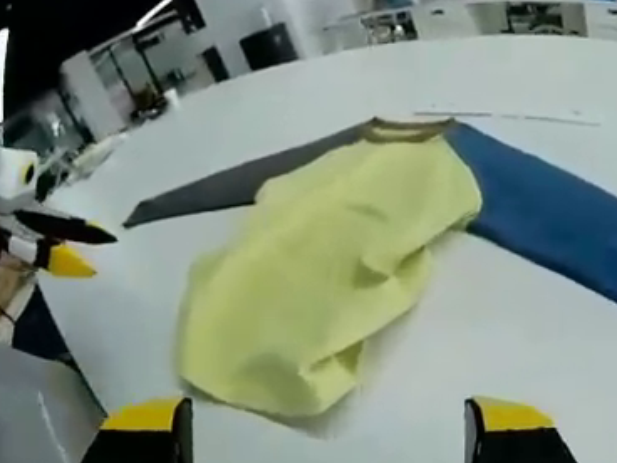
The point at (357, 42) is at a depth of three hundred two centimetres.
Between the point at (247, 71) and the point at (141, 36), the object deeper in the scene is the point at (141, 36).
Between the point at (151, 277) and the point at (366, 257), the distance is twenty-nine centimetres.
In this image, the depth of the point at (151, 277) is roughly forty-three centimetres.
